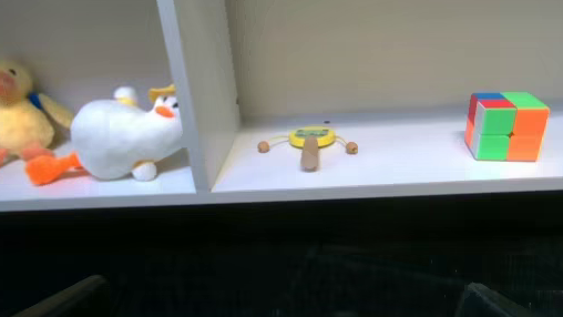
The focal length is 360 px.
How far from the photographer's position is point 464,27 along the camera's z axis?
0.433 m

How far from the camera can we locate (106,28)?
0.445 metres

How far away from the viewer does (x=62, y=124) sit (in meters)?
0.467

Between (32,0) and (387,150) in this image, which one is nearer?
(387,150)

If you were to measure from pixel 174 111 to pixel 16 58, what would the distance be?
0.275 m

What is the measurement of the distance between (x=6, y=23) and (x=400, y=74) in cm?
48.9

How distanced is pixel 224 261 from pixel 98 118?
0.596 ft

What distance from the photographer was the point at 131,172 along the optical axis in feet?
1.175

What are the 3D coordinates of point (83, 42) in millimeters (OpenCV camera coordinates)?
(-243, -142, 453)

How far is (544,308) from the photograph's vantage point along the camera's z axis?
0.900 ft

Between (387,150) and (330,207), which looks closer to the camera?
(387,150)

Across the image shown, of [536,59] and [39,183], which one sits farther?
[536,59]

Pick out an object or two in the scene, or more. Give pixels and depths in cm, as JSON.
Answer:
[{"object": "small yellow rattle", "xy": [309, 146], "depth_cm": 36.7}, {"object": "colour cube", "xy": [508, 128], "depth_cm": 31.1}, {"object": "white duck plush", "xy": [122, 137], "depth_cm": 33.5}, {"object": "yellow duck plush", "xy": [9, 116], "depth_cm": 41.5}]

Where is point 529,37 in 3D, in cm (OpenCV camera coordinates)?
(29.5, -14.4, 43.2)

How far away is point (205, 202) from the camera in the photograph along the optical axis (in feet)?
1.065

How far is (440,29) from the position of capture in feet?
1.429

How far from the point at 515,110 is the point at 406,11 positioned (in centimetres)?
18.9

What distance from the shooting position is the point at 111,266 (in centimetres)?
37.2
